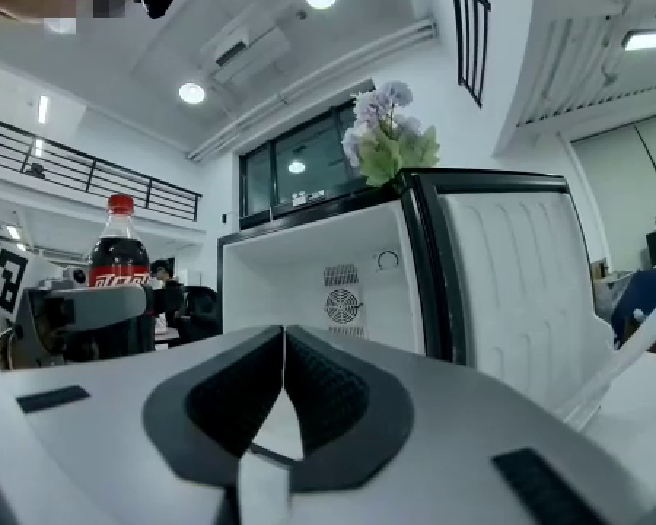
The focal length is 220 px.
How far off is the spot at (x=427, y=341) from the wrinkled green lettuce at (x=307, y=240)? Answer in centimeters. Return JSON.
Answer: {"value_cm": null}
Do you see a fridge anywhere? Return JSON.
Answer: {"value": true}
